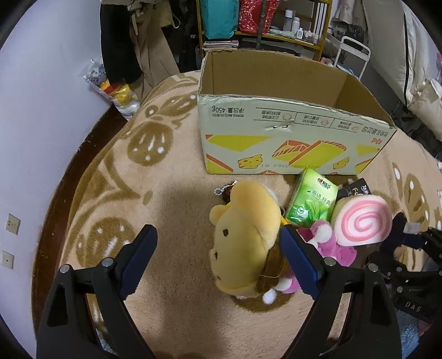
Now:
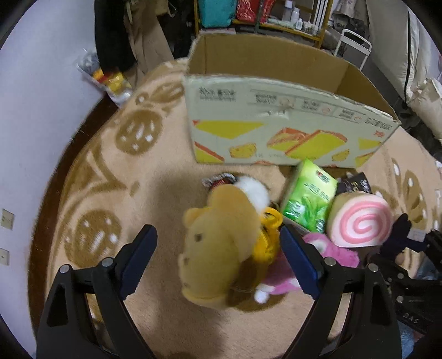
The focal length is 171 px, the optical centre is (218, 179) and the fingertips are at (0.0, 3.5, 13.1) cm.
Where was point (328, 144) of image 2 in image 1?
[329, 153]
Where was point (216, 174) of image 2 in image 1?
[226, 184]
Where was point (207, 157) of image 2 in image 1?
[218, 168]
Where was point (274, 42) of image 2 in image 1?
[276, 59]
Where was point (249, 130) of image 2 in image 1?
[256, 143]
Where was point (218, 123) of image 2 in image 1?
[228, 137]
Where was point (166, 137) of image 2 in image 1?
[177, 148]
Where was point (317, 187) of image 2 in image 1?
[319, 193]
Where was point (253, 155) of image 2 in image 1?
[259, 166]
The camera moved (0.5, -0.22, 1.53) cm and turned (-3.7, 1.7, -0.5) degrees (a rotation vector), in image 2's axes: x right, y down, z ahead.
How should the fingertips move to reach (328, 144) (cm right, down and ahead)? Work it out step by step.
Same point in image 1: (329, 153)
Lens distortion: too large to triangulate
Estimated depth: about 15.5 cm
Right of the camera: about 12.0 cm
Down from the camera: about -3.8 cm
Offset = (right, down, depth) - fingertips = (12.0, -3.8, 15.5) - (0.0, 3.5, 13.1) = (12.0, -7.3, 2.4) cm
Is that point where the fingertips would close? no
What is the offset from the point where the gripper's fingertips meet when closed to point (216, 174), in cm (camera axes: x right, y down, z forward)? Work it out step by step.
Same point in image 1: (226, 184)
Lens distortion: small
With the camera's turn undone = (226, 184) rotated by (3.7, -1.7, 0.5) degrees = (221, 173)
Disparity in x = 221 - 216 = 5 px, too small to triangulate
Estimated depth: about 19.5 cm
Right of the camera = (x - centre x) * depth / focal length = (216 - 218) * 19.5 / 171 = -0.2 cm
Down from the camera = (y - centre y) * depth / focal length = (174 - 179) * 19.5 / 171 = -0.6 cm
Offset = (right, down, depth) - fingertips = (-0.2, -0.6, 19.5) - (0.0, 3.5, 13.1) = (-0.2, -4.1, 6.4) cm
Is that point where the fingertips would close? no
